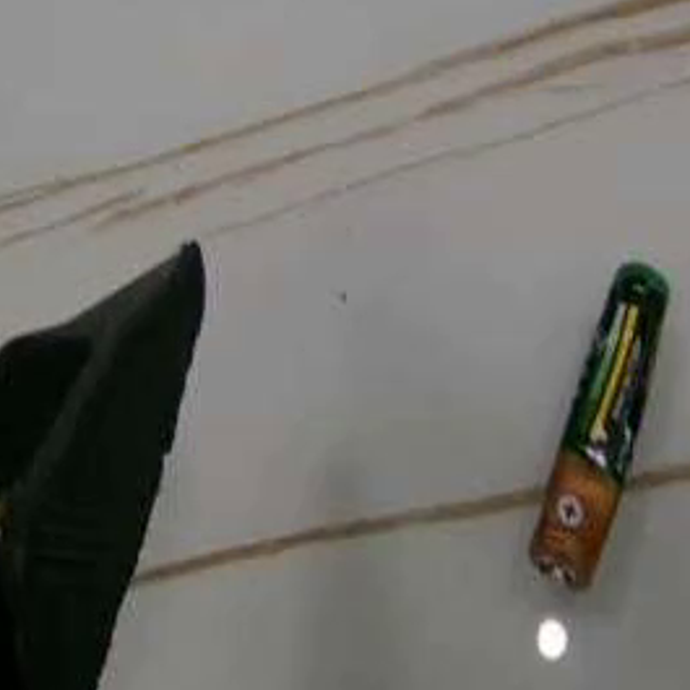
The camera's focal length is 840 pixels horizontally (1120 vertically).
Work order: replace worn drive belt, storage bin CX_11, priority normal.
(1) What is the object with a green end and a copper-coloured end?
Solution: It is a cylindrical battery.
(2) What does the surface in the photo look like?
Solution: It is a shiny, pale grey surface with thin brown streaks running across it.
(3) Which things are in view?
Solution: A battery and a dark gripper finger
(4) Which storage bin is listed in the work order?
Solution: CX_11
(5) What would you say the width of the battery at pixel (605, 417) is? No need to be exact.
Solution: 0.01 meters
